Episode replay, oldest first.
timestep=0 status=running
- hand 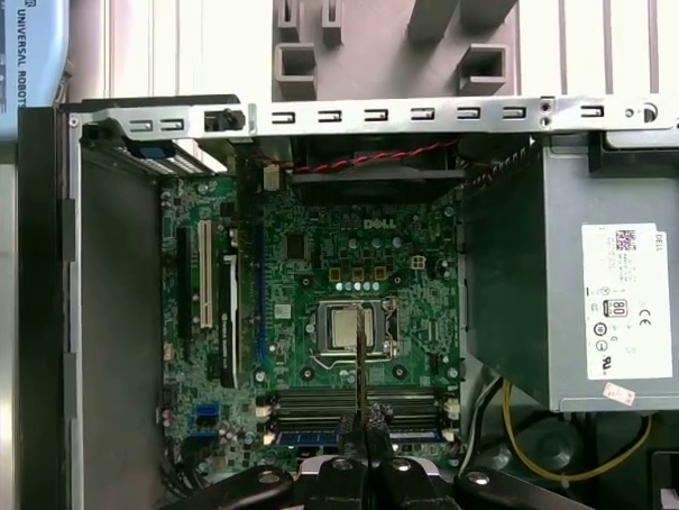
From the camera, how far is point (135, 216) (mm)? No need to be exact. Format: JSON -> {"estimate_mm": 329}
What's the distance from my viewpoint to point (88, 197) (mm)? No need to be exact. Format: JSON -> {"estimate_mm": 269}
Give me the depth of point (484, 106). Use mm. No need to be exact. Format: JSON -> {"estimate_mm": 211}
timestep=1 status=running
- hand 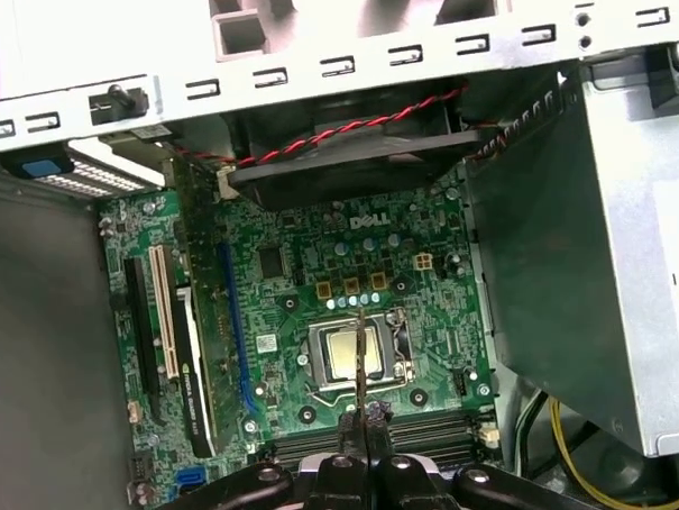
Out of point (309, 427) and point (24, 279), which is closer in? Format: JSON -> {"estimate": "point (24, 279)"}
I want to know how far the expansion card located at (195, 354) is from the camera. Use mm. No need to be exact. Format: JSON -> {"estimate_mm": 228}
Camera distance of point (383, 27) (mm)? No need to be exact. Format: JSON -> {"estimate_mm": 310}
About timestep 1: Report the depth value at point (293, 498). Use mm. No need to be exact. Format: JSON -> {"estimate_mm": 104}
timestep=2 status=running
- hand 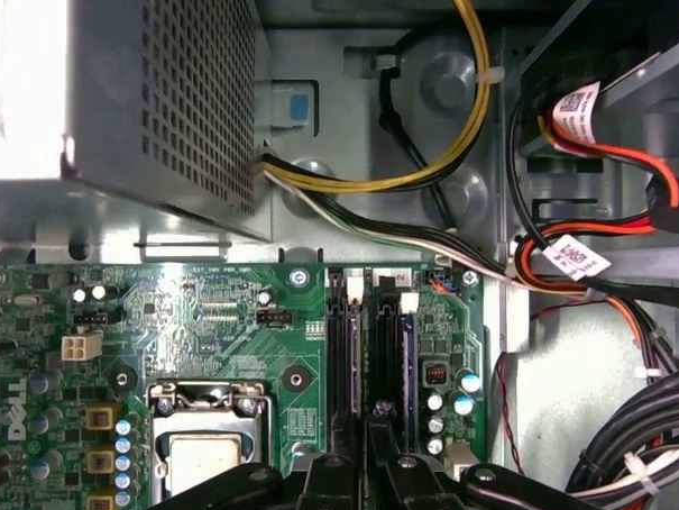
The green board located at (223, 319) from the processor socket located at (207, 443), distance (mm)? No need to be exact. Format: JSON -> {"estimate_mm": 52}
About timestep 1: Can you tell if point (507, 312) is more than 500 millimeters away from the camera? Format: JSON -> {"estimate": false}
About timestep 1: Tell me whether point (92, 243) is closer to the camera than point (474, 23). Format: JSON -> {"estimate": false}
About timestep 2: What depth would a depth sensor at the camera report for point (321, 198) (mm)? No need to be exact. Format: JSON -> {"estimate_mm": 181}
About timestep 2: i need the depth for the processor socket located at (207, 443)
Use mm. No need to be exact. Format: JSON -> {"estimate_mm": 184}
